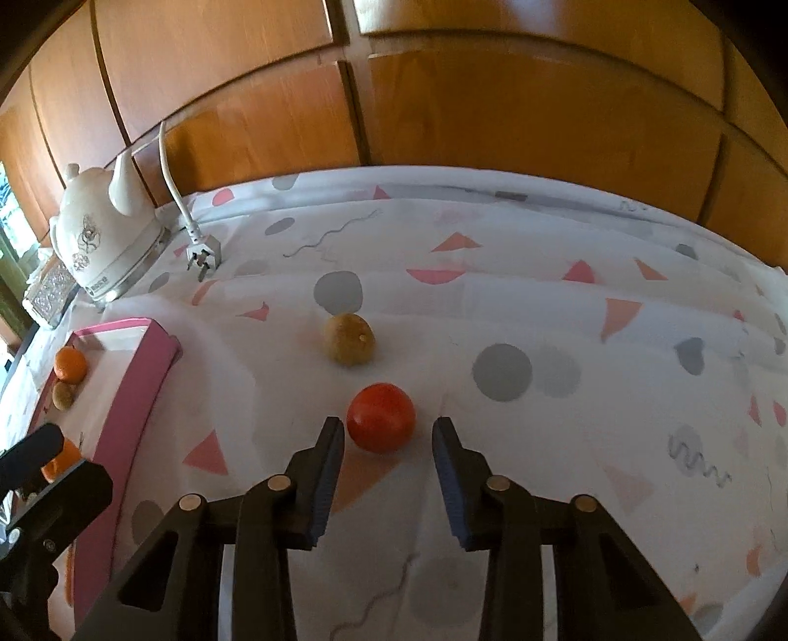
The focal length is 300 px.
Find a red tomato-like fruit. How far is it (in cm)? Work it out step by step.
Position in the image: (381, 414)
Edges: (380, 383), (380, 453)
Size in the image = 453 - 383 = 70 px
Real size ≈ 2.8 cm
Distance = focal length * real size / size in the image = 300 * 2.8 / 70 = 12.0 cm
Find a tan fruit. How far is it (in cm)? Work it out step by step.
Position in the image: (348, 339)
Edges: (344, 313), (354, 365)
Size in the image = sqrt((354 - 344)^2 + (365 - 313)^2) = 53 px
Real size ≈ 2.5 cm
Distance = focal length * real size / size in the image = 300 * 2.5 / 53 = 14.2 cm
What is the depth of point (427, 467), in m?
0.12
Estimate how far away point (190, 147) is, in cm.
26.5
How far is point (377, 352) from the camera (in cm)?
15.6
